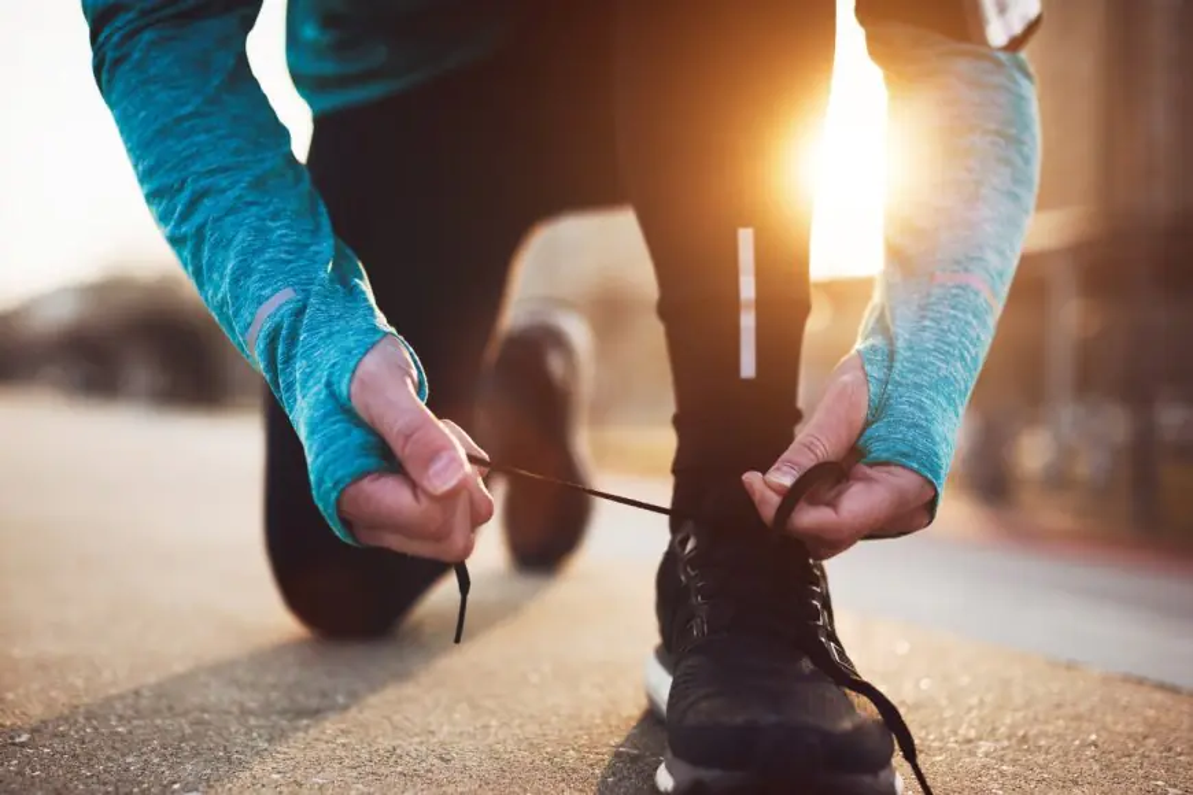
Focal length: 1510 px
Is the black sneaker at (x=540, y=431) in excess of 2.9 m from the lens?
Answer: no
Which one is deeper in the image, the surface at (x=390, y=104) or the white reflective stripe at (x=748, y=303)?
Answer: the surface at (x=390, y=104)
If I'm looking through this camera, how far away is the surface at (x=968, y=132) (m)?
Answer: 0.895 m
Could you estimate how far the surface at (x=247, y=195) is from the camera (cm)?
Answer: 81.5 cm
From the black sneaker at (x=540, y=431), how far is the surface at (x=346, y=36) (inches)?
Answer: 19.3 in
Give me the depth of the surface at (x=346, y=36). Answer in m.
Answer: 1.179 m
